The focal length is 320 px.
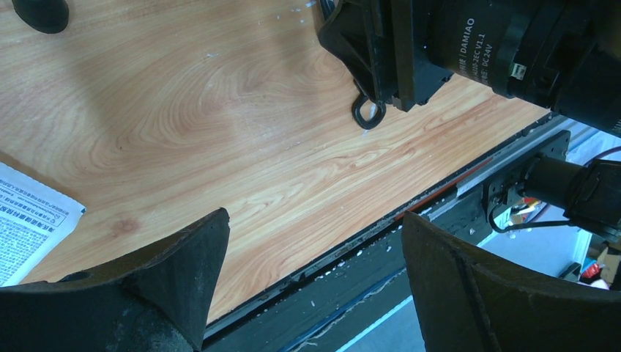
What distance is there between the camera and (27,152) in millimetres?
170

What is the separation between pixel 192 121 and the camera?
0.683ft

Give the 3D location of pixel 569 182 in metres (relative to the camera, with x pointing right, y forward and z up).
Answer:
(0.329, 0.407, -0.004)

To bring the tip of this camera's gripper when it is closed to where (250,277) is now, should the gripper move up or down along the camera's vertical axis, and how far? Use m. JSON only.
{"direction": "down", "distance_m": 0.068}

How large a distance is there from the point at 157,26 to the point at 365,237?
0.861 feet

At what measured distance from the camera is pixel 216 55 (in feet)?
0.663

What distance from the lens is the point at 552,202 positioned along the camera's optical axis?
1.405 ft

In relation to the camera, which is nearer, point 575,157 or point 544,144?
point 544,144

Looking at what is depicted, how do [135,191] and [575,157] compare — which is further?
[575,157]

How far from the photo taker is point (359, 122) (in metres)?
0.276

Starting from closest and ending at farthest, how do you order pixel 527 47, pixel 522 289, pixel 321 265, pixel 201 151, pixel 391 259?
pixel 522 289, pixel 527 47, pixel 201 151, pixel 321 265, pixel 391 259

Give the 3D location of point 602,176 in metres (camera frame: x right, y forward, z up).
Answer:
(0.338, 0.370, 0.003)

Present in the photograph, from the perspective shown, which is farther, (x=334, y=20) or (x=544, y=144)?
(x=544, y=144)

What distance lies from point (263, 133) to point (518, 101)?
1.128 ft

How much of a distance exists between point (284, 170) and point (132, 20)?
0.457 ft

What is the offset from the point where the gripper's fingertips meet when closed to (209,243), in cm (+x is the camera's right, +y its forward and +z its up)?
(-3.9, -2.9, -0.7)

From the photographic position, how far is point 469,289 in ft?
0.276

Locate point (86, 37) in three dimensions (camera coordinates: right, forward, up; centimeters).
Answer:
(-12.3, 16.6, 7.6)

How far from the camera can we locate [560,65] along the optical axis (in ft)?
0.363

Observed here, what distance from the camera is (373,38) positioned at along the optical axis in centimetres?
15.3

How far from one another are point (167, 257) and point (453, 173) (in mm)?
359

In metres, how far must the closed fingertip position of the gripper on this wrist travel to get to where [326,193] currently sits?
0.139

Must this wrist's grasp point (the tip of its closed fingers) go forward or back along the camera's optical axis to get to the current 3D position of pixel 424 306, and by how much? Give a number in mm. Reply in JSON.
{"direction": "back", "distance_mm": 33}

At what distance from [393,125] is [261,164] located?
0.135m

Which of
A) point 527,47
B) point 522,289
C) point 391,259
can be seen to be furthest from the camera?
point 391,259

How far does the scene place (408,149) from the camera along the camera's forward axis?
0.325m

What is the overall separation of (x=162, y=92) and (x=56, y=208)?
0.292 ft
